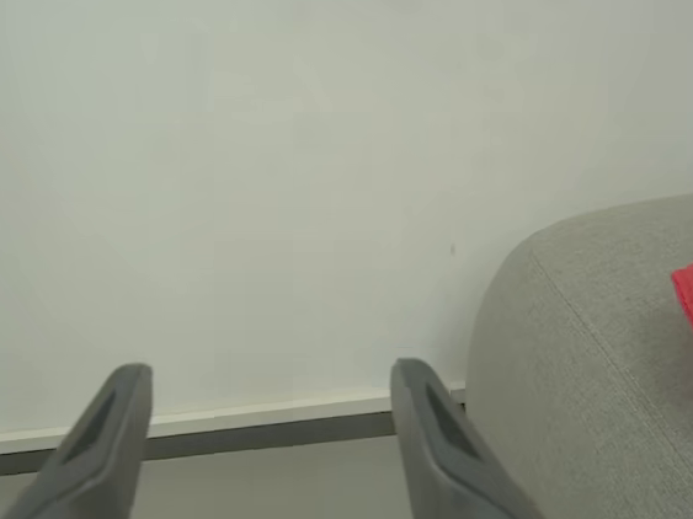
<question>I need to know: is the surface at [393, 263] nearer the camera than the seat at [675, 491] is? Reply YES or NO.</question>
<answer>NO</answer>
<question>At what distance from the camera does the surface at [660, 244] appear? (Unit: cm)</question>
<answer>45.1 centimeters</answer>
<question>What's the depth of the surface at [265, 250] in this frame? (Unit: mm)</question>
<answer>641 millimeters</answer>
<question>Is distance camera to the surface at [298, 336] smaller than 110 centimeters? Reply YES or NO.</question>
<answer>YES</answer>
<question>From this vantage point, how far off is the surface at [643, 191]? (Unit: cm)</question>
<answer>65.5 centimeters</answer>
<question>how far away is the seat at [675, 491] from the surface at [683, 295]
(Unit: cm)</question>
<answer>9.6 centimeters</answer>
